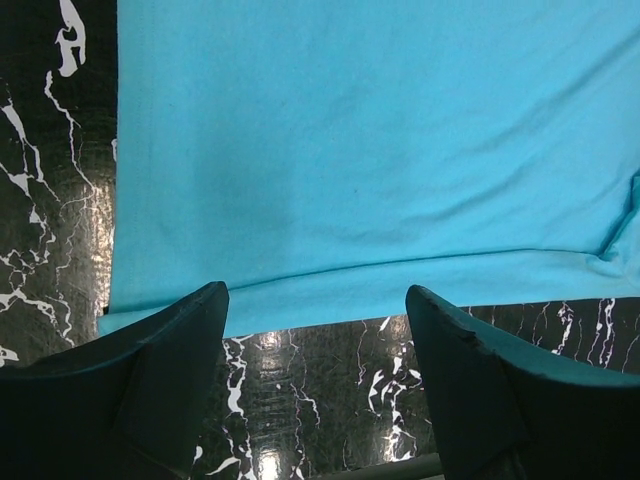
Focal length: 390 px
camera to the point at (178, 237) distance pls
about 0.233 metres
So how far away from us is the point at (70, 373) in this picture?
about 0.061 metres
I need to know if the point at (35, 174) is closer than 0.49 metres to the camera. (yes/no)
yes
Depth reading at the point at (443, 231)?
about 0.289 metres
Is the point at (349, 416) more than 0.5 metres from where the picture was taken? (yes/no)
no
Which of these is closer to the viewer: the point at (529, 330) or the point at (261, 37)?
the point at (261, 37)
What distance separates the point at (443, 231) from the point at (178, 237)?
about 0.185 metres
